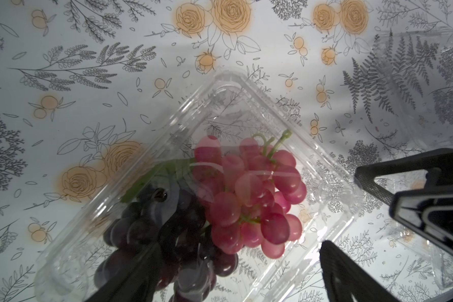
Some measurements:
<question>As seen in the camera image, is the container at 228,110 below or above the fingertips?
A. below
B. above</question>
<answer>B</answer>
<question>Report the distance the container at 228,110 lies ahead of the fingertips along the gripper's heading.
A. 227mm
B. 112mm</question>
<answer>B</answer>
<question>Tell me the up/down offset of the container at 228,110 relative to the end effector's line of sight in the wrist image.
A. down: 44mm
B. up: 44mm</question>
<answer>B</answer>
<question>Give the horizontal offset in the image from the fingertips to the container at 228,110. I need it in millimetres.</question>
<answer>left: 10mm</answer>
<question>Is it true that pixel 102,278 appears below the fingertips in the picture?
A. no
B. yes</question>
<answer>B</answer>
